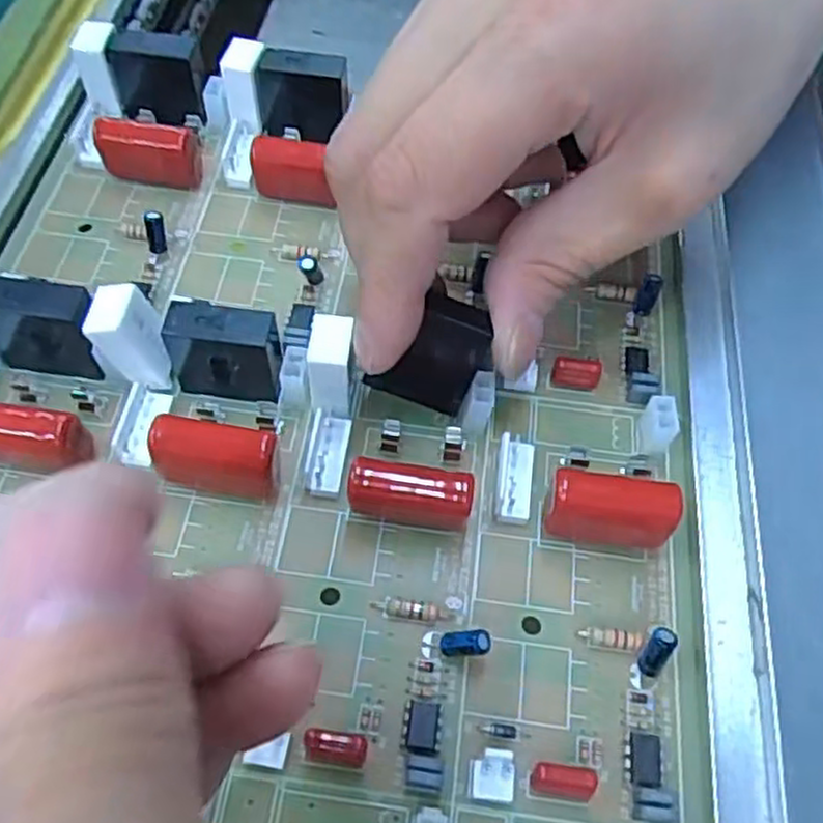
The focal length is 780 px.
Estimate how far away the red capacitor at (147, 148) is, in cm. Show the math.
Edges: (94, 146), (202, 159)
Physical size ≈ 3.1 cm
Size in the image = √((202 − 94)² + (159 − 146)²) = 109 px
Depth = focal length × physical size / size in the image = 780 × 3.1 / 109 = 22.2 cm
